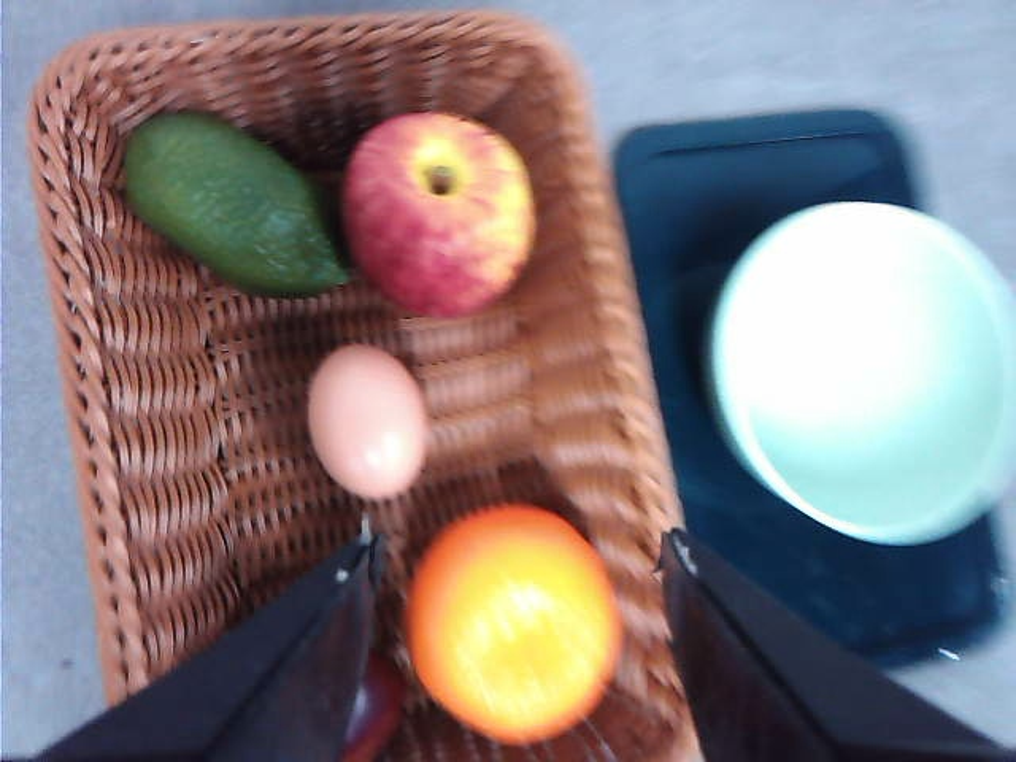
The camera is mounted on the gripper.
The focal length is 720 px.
> Give me the width of the red-yellow apple seen at 438,218, please.
Approx. 69 millimeters
> Width across the pale egg seen at 365,411, please.
Approx. 44 millimeters
> how wide would u say the avocado seen at 207,183 is
Approx. 47 millimeters
> What's the camera's distance to the avocado seen at 207,183?
Approx. 250 millimeters
